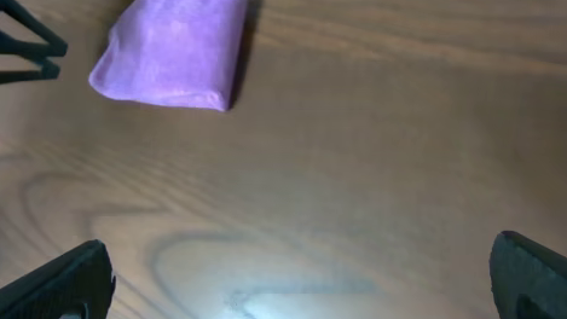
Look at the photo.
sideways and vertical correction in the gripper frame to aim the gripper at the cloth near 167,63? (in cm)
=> Left 12.3 cm, then down 3.5 cm.
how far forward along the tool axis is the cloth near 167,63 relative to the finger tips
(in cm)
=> 29.9 cm.
